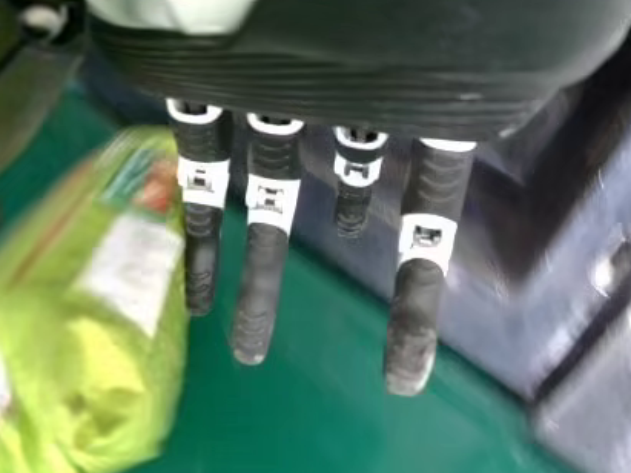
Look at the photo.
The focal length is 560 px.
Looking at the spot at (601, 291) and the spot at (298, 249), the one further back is the spot at (298, 249).
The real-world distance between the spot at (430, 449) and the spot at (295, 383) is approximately 59 millimetres.
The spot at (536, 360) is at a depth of 243 millimetres.
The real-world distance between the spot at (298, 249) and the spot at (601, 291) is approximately 148 millimetres.
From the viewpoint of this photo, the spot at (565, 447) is 216 millimetres away.
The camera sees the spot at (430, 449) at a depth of 205 millimetres.
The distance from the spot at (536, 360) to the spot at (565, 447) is 43 millimetres.
